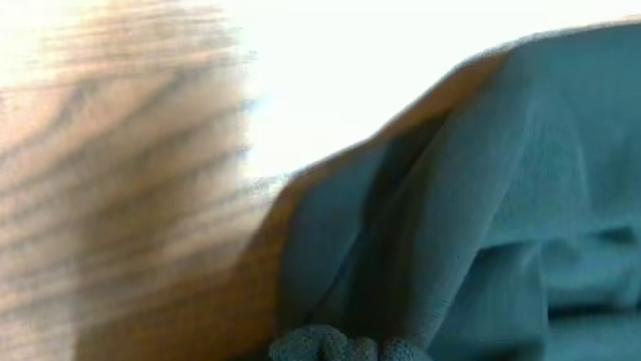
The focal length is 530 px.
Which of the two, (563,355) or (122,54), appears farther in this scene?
(563,355)

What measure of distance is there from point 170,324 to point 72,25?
0.371ft

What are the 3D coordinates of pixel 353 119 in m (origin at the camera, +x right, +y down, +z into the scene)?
(0.013, -0.022, 0.198)

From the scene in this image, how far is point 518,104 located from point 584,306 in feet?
0.301

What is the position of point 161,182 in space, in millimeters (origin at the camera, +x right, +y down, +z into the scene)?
(-58, 1, 196)

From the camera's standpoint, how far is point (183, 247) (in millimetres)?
200

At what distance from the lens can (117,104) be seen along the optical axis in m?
0.189

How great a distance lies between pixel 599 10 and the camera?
20.0 centimetres

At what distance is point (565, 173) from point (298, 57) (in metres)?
0.108

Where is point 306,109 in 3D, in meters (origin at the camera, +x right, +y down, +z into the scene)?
(-0.005, -0.026, 0.196)

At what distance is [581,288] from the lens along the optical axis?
209 millimetres

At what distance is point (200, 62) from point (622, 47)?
15.6 cm

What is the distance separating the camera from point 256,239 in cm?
20.3

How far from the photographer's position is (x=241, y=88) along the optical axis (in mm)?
193

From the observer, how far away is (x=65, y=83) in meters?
0.187

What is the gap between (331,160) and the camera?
20.0 centimetres

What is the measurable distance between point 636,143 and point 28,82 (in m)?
0.222

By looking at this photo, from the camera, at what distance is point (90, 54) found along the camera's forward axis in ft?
0.610

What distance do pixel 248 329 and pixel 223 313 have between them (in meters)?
0.012

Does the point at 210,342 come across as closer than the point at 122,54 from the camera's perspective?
No
